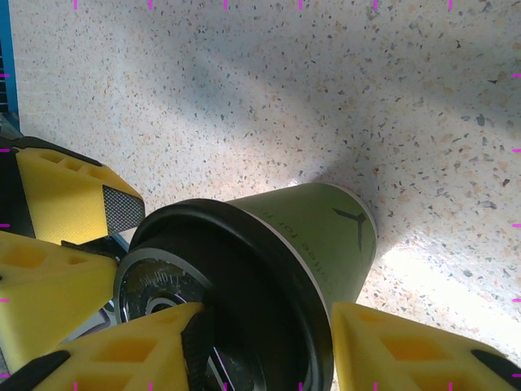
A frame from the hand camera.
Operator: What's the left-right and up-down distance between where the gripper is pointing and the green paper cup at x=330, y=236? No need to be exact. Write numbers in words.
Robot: Twenty-four millimetres right, six millimetres up
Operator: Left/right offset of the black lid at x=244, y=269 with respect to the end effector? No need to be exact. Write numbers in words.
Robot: Six millimetres left
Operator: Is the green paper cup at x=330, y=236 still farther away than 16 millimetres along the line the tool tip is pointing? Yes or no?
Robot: Yes
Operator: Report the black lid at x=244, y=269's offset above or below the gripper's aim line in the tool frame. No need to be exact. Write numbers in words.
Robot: Fifteen millimetres up
